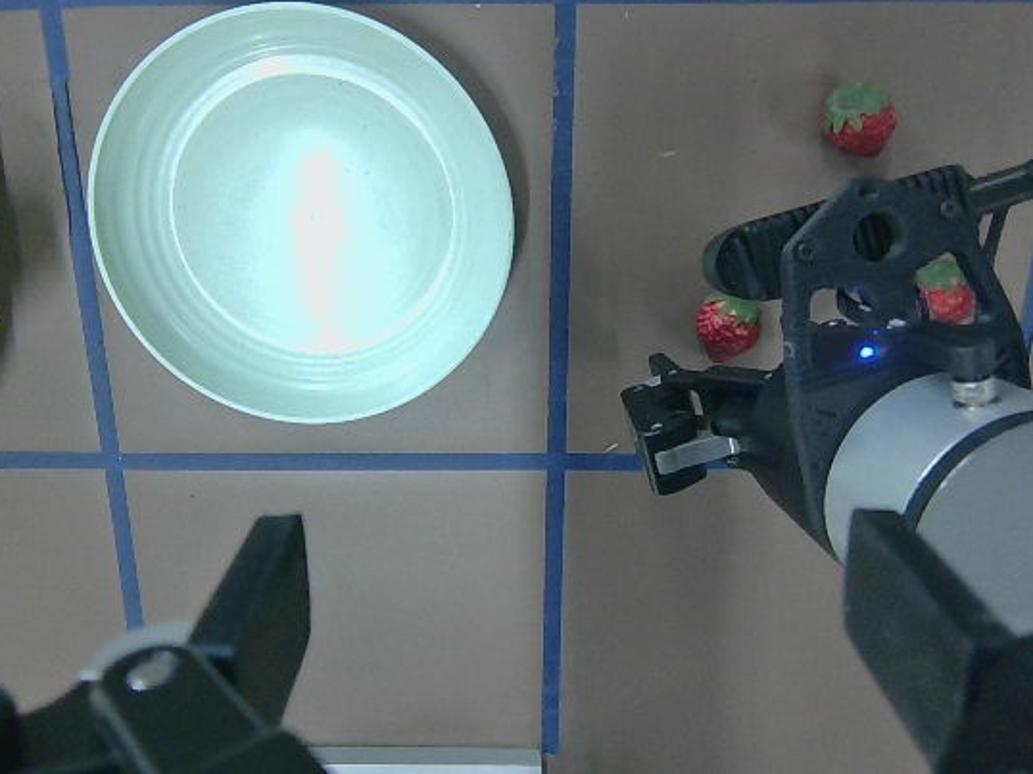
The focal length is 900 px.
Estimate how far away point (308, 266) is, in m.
0.443
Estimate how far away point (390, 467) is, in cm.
48.4
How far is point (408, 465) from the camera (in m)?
0.483
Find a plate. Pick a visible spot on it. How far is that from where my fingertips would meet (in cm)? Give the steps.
Where the fingertips would meet: at (575, 528), depth ~ 15.9 cm
Plate: at (296, 193), depth ~ 43.2 cm
Ahead = object depth - fingertip depth = 43.2 - 15.9 = 27.3 cm
Right of the fingertips ~ -11.5 cm
Down from the fingertips ~ -9.5 cm
Straight-line distance = sqrt(ahead**2 + right**2 + down**2) = sqrt(27.3**2 + (-11.5)**2 + (-9.5)**2) = 31.1 cm
